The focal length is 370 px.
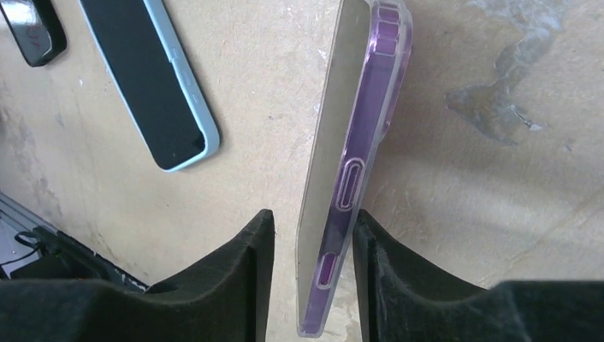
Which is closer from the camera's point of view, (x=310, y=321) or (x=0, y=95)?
(x=310, y=321)

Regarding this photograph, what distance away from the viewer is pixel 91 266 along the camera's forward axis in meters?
0.482

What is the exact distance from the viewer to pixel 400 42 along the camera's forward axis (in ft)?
0.327

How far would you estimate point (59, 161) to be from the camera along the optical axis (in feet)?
1.449

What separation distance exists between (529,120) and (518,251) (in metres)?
0.059

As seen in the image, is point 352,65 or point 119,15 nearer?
point 352,65

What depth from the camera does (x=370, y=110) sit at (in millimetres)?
109

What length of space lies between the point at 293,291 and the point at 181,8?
0.200 metres

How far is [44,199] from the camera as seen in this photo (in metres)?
0.531

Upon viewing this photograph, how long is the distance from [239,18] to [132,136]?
16.8 centimetres

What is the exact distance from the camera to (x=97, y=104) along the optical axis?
13.27 inches

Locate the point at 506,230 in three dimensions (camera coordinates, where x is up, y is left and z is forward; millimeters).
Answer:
(-26, -90, 158)

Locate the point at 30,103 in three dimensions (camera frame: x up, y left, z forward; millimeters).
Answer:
(77, 306, 429)

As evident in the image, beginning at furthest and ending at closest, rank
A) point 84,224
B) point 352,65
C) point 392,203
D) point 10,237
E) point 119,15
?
1. point 10,237
2. point 84,224
3. point 119,15
4. point 392,203
5. point 352,65

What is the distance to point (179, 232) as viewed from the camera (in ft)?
1.090

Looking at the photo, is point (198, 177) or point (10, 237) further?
point (10, 237)

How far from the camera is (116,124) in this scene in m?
0.329

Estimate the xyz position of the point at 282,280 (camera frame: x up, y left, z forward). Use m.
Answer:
(-0.080, 0.014, 0.268)

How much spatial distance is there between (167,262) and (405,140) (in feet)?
0.944

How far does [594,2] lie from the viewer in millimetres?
116

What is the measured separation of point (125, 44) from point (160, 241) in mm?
187

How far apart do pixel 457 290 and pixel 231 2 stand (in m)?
0.191

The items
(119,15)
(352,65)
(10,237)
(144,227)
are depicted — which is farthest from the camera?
(10,237)
